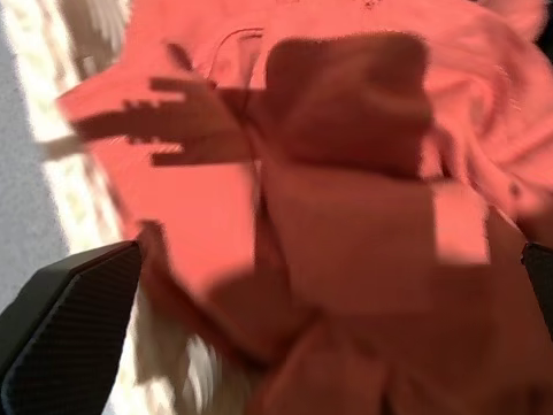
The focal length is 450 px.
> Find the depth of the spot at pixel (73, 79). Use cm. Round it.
13 centimetres
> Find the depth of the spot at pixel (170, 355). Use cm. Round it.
14 centimetres
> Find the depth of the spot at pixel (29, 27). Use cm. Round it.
12 centimetres
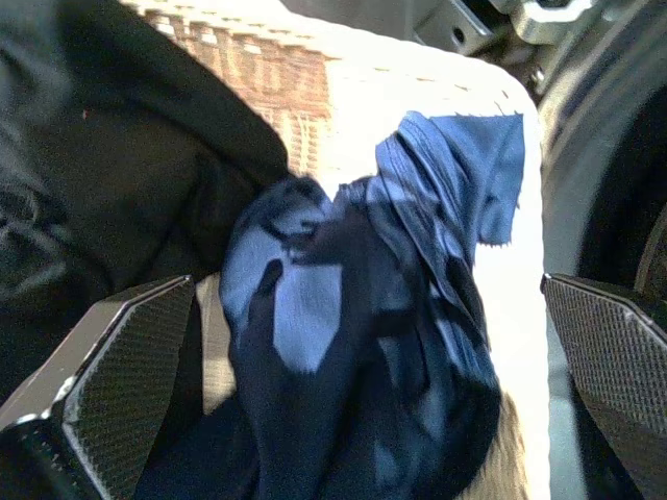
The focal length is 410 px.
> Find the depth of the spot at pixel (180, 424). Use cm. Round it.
23 centimetres
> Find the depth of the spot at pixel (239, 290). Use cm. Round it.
21 centimetres
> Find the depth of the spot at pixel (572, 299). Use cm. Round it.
9 centimetres
